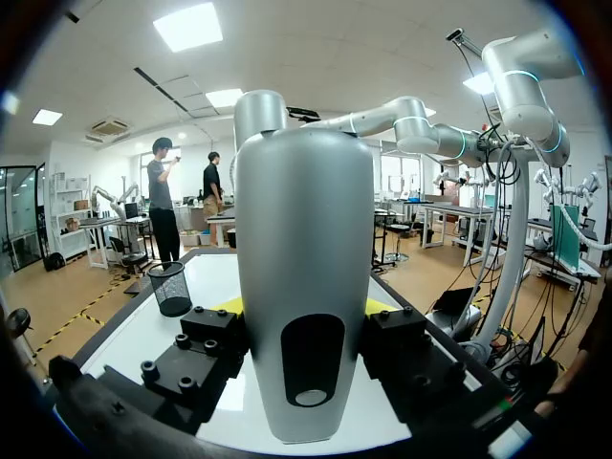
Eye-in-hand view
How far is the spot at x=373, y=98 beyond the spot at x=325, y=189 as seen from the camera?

9.4ft.

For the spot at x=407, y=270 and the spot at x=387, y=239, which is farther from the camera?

The spot at x=387, y=239.

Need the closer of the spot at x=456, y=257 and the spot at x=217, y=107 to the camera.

The spot at x=456, y=257.

